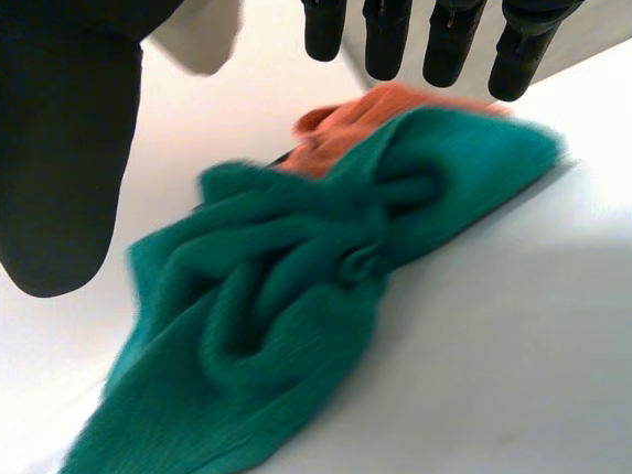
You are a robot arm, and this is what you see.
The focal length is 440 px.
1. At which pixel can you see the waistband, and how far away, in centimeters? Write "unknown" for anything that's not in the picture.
unknown
